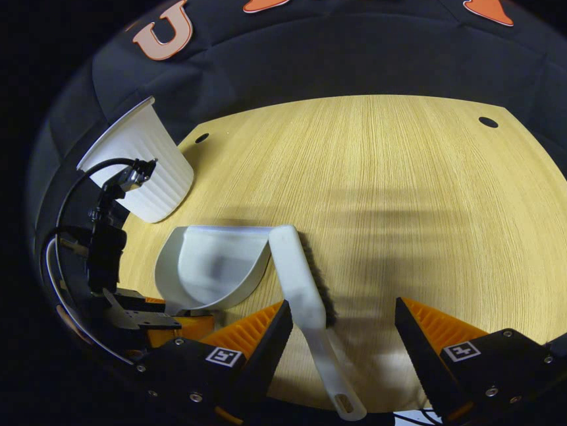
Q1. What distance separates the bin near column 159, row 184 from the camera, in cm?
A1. Depth: 30.2 cm.

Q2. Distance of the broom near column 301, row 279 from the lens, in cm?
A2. It's 16.4 cm away.

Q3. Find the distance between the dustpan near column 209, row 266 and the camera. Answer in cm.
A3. The depth is 24.5 cm.

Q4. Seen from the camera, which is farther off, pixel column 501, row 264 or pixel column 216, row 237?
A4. Pixel column 216, row 237 is more distant.

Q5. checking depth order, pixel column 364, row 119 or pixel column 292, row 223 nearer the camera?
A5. Pixel column 292, row 223 is the nearer one.

